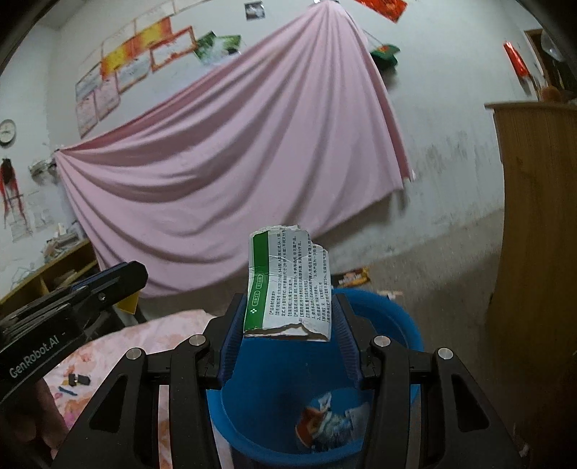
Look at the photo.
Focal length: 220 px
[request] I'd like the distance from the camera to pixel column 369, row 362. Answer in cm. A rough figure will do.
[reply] Approx. 7cm.
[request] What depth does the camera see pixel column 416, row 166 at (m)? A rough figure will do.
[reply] Approx. 0.98m.
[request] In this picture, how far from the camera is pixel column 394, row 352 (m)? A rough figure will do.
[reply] Approx. 0.07m.
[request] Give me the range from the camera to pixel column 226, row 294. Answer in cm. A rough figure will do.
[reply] Approx. 120cm.
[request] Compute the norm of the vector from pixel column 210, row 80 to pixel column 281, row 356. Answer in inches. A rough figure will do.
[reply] Approx. 43in.
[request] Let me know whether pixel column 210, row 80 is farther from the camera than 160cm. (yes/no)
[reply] No.
